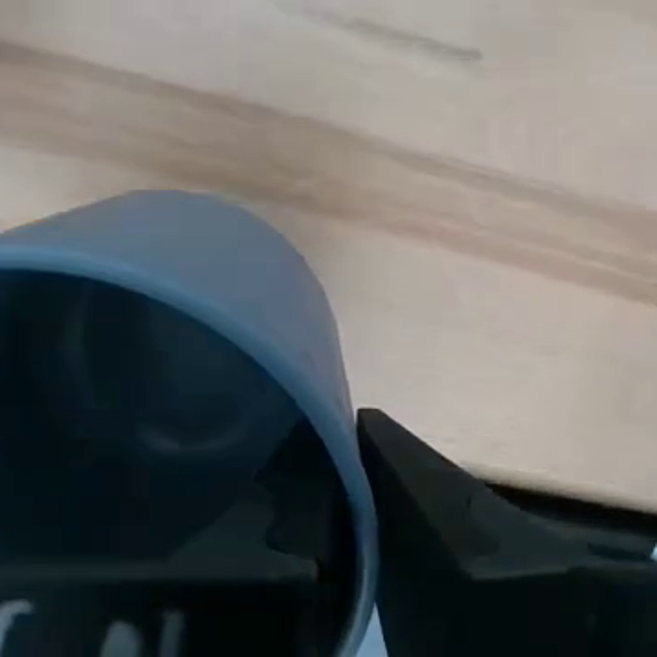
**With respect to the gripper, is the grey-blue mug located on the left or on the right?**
left

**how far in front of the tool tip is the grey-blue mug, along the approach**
approximately 46 millimetres

